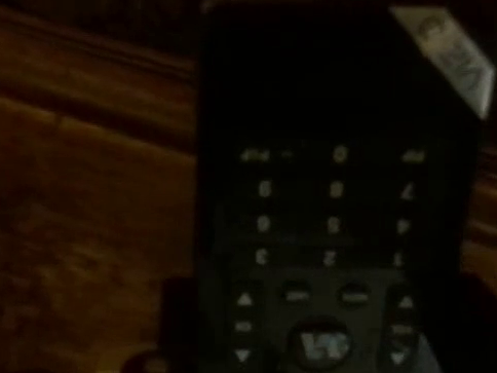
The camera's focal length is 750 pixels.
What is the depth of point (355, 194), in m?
0.148
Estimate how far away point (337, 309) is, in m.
0.156
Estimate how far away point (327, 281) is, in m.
0.154
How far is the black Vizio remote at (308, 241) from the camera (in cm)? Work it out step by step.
Real span ≈ 5.3 cm
Edges: (195, 236), (459, 248)
Apparent span = √((459 − 195)² + (248 − 236)²) = 264 px
Distance = focal length × real span / apparent span = 750 × 5.3 / 264 = 15.1 cm
